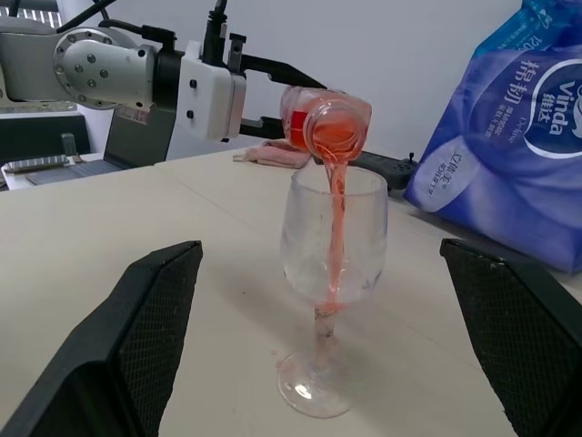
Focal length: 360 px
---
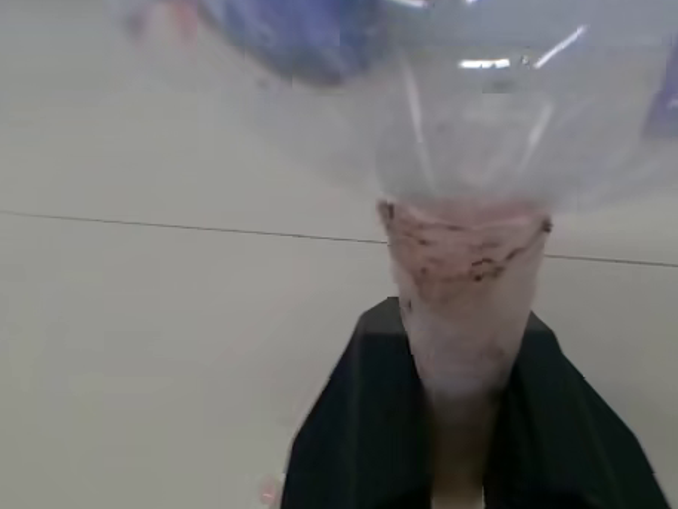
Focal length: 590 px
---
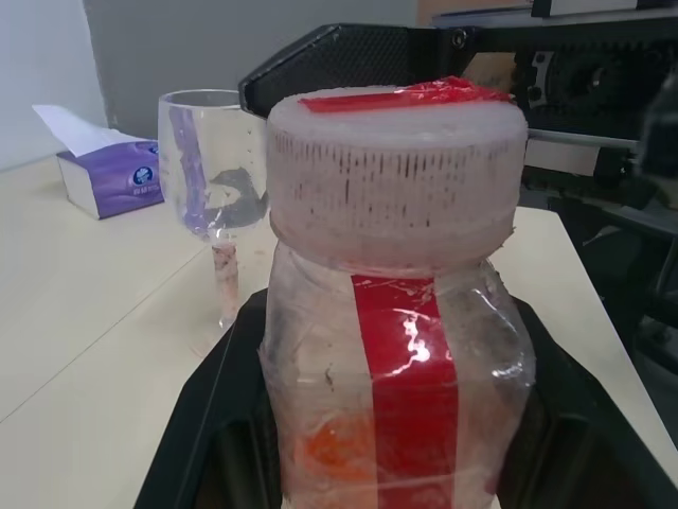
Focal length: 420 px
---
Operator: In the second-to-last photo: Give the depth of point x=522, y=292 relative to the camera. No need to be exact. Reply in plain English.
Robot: 60 mm or so.
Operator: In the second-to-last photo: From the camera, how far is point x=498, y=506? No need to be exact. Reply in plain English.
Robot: Close to 68 mm.
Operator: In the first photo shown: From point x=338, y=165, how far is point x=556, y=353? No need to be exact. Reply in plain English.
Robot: 191 mm or so.
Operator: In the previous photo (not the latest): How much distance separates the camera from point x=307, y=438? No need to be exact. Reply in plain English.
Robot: It's about 64 mm away.
